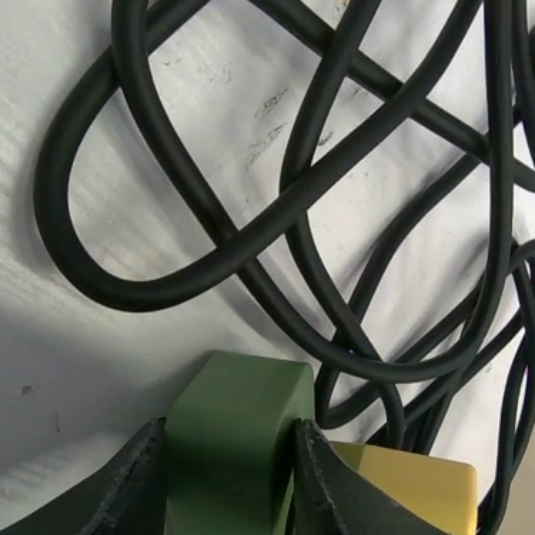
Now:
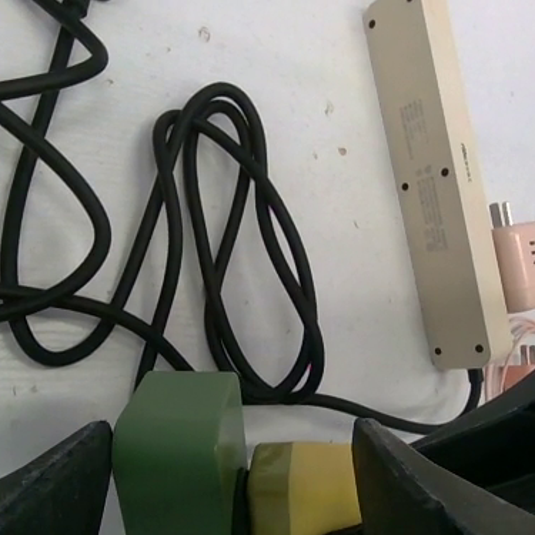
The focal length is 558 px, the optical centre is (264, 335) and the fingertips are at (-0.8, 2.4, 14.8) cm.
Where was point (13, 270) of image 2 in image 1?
[361, 314]
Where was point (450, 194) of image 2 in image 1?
out of view
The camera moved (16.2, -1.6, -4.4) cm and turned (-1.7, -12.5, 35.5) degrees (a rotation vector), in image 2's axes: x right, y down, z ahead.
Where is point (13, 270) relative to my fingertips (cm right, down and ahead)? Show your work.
In image 1: (361, 314)
Lens distortion: small
With the camera's turn undone = (361, 314) rotated by (1.7, 12.5, -35.5) degrees = (448, 203)
Shift in x = 448 - 13 = 435 px
Pixels from centre = 448 - 264 = 184 px
Depth = (focal length * move right - pixels from centre * move ahead) / shift = (558 * 16.2 - 184 * (-4.4)) / 435 = (9039.6 - (-809.6)) / 435 = 9849.2 / 435 = 22.6 cm
Right of the camera ~ -10.3 cm
Down from the camera ~ -2.7 cm
From the fingertips = (right, down, depth) - fingertips = (-10.3, -2.7, 22.6) - (-0.8, 2.4, 14.8) = (-9.5, -5.1, 7.8) cm
Between the fingers? no
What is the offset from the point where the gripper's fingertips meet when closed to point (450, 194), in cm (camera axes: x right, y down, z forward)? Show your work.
In image 1: out of view, so can't triangulate
Depth by eye ~ 34.9 cm
Right of the camera = (x - centre x) * depth / focal length = (450 - 264) * 34.9 / 558 = 11.6 cm
Down from the camera = (y - centre y) * depth / focal length = (194 - 335) * 34.9 / 558 = -8.8 cm
From the fingertips = (right, down, depth) - fingertips = (11.6, -8.8, 34.9) - (-0.8, 2.4, 14.8) = (12.4, -11.2, 20.1) cm
Between the fingers? no
